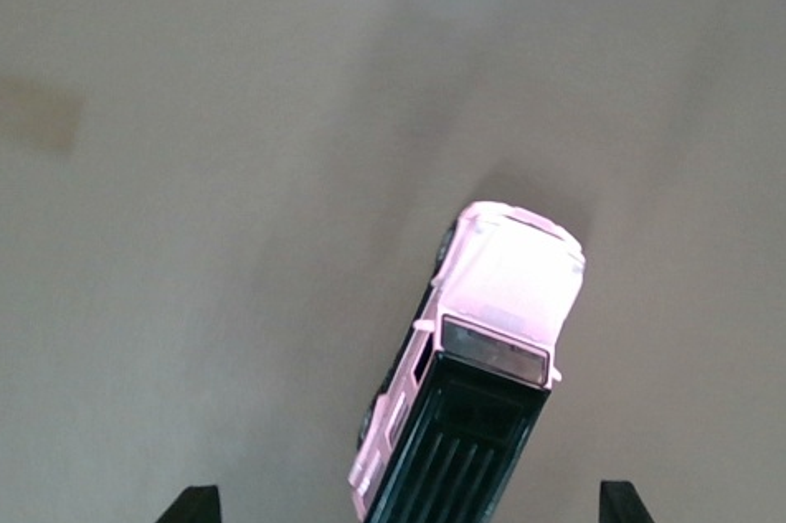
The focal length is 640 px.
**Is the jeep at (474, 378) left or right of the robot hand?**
Right, judging by the image.

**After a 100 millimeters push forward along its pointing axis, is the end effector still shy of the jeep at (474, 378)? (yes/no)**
No.

